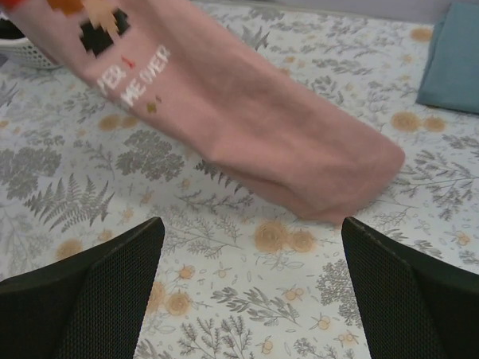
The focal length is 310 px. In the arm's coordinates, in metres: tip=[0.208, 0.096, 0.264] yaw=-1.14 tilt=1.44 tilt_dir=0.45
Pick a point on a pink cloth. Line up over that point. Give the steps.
Pink cloth: at (183, 74)
Going straight down, the gripper lands at: (286, 315)
Gap right in the picture ≈ -0.078 m
Gap up in the picture ≈ 0.191 m
Picture right, in the arm's axes = (cos(yaw), sin(yaw)) = (cos(-1.14), sin(-1.14)) = (0.418, -0.909)
Picture up, in the arm's axes = (-sin(yaw), cos(yaw)) = (0.909, 0.418)
Move = gap right × picture right + gap up × picture up = -0.078 × (0.418, -0.909) + 0.191 × (0.909, 0.418) = (0.141, 0.151) m
Target = tip + move = (0.208, 0.096) + (0.141, 0.151) = (0.349, 0.247) m
Distance to move = √(0.141² + 0.151²) = 0.207 m
Already lined up (within 0.02 m)? 0.207 ≥ 0.02, so no
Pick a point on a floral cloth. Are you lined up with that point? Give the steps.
Floral cloth: at (253, 293)
Going straight down, the gripper lands at: (286, 315)
Gap right in the picture ≈ -0.039 m
Gap up in the picture ≈ 0.026 m
Picture right, in the arm's axes = (cos(yaw), sin(yaw)) = (cos(-1.14), sin(-1.14)) = (0.418, -0.909)
Picture up, in the arm's axes = (-sin(yaw), cos(yaw)) = (0.909, 0.418)
Move = gap right × picture right + gap up × picture up = -0.039 × (0.418, -0.909) + 0.026 × (0.909, 0.418) = (0.007, 0.046) m
Target = tip + move = (0.208, 0.096) + (0.007, 0.046) = (0.215, 0.142) m
Distance to move = √(0.007² + 0.046²) = 0.047 m
Lined up (within 0.02 m)? 0.047 ≥ 0.02, so no
